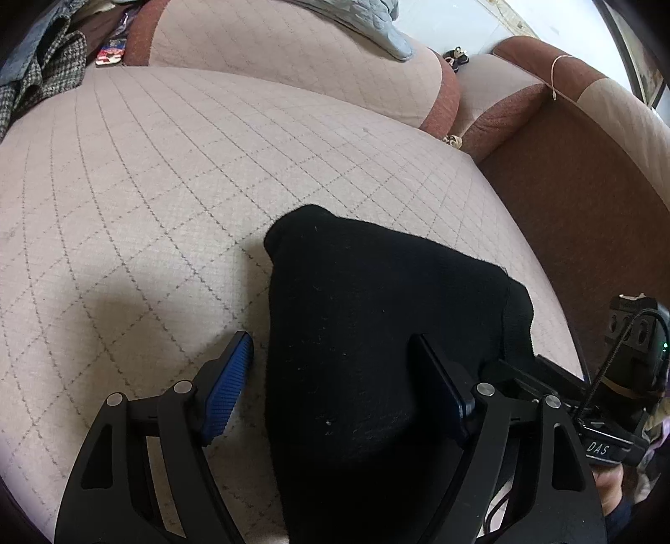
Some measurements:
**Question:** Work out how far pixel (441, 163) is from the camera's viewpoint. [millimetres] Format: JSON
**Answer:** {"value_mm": 399}

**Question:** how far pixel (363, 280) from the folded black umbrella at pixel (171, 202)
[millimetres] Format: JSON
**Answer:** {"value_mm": null}

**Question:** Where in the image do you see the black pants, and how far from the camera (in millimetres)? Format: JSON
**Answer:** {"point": [377, 334], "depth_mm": 105}

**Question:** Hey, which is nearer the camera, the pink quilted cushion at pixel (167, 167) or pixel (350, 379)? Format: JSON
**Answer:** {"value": "pixel (350, 379)"}

